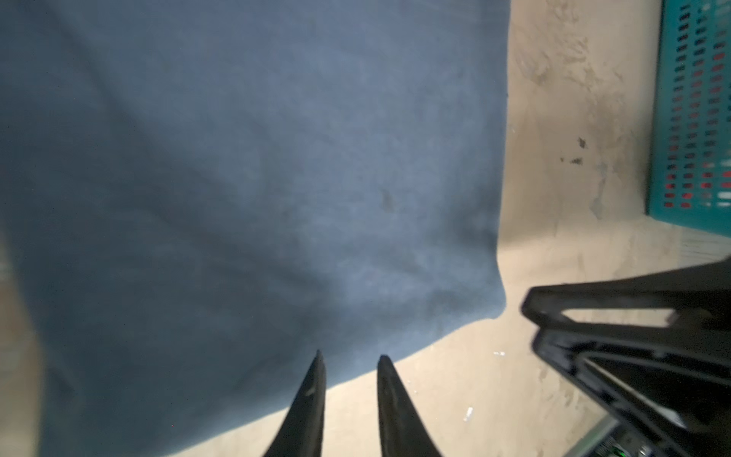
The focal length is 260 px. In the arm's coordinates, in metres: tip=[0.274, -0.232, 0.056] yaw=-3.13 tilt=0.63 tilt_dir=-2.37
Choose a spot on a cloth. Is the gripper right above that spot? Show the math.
Cloth: at (252, 157)
Spot straight below the gripper: (317, 330)
Gap right in the picture ≈ -0.028 m
Gap up in the picture ≈ 0.073 m
Picture right, in the arm's axes = (cos(yaw), sin(yaw)) = (cos(-3.13), sin(-3.13)) = (-1.000, -0.012)
Picture up, in the arm's axes = (-sin(yaw), cos(yaw)) = (0.012, -1.000)
Move = gap right × picture right + gap up × picture up = -0.028 × (-1.000, -0.012) + 0.073 × (0.012, -1.000) = (0.029, -0.073) m
Goal = tip + move = (0.274, -0.232) + (0.029, -0.073) = (0.303, -0.305) m
Distance to move = √(0.029² + (-0.073)²) = 0.079 m
Lined up (within 0.02 m)? 0.079 ≥ 0.02, so no
